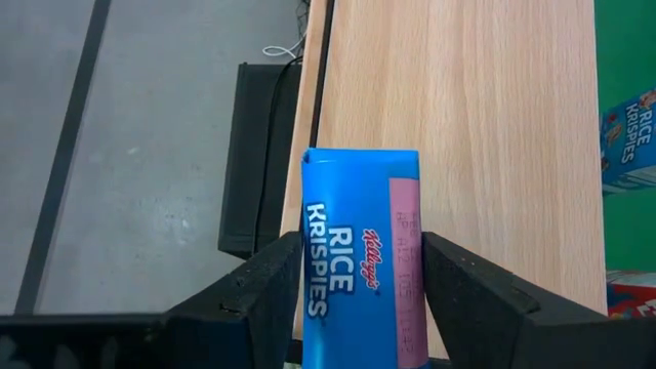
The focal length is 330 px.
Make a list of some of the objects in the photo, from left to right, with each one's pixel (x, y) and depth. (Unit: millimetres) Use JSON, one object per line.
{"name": "white cable", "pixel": [271, 50], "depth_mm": 1346}
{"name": "blue cereal box", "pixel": [364, 306], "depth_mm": 94}
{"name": "blue cereal box", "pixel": [627, 146], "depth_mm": 291}
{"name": "red cereal box", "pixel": [630, 294], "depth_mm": 266}

